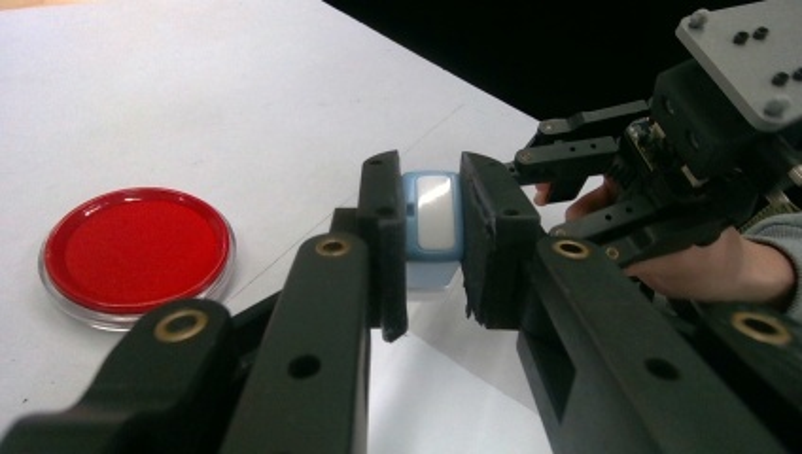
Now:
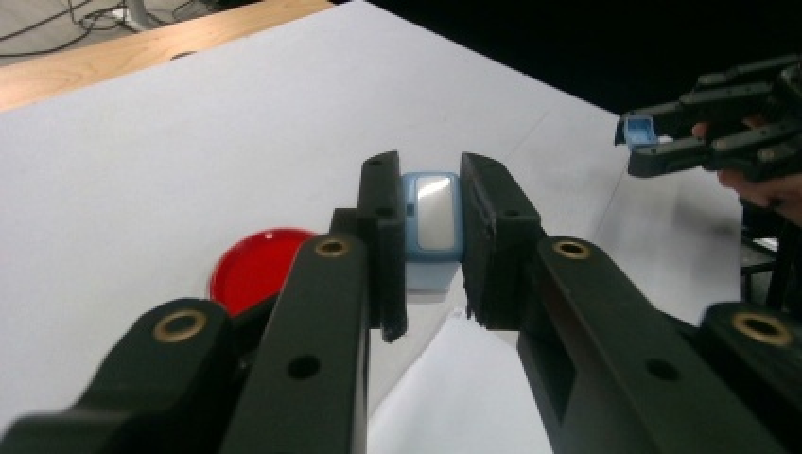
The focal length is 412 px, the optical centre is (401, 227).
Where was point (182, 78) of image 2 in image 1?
[57, 26]
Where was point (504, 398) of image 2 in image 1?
[384, 370]
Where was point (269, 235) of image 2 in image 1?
[132, 195]
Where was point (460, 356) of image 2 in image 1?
hidden
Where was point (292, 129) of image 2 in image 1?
[186, 93]
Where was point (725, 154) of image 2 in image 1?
moved
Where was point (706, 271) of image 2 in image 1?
hidden
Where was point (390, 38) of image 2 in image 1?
[311, 19]
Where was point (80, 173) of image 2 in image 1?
out of view
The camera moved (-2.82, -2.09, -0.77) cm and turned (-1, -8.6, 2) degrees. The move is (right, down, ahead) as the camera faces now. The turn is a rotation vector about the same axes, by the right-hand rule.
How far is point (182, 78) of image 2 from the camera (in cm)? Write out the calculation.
Same point in image 1: (57, 26)
Lens distortion: small
Corrected for the turn = (57, 26) rotated by (1, 8.6, -2) degrees = (143, 48)
Parallax in x = 143 - 182 = -39 px
Pixels from centre = 143 - 401 = -258 px
Depth = (focal length * move right - pixels from centre * move ahead) / parallax = (412 * (-2.82) - (-258) * (-0.77)) / (-39) = (-1161.84 - 198.66) / (-39) = -1360.5 / (-39) = 34.9 cm
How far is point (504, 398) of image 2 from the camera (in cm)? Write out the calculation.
Same point in image 1: (384, 370)
Lens distortion: small
Corrected for the turn = (384, 370) rotated by (1, 8.6, -2) degrees = (451, 362)
Parallax in x = 451 - 504 = -53 px
Pixels from centre = 451 - 401 = 50 px
Depth = (focal length * move right - pixels from centre * move ahead) / parallax = (412 * (-2.82) - 50 * (-0.77)) / (-53) = (-1161.84 - (-38.5)) / (-53) = -1123.34 / (-53) = 21.2 cm
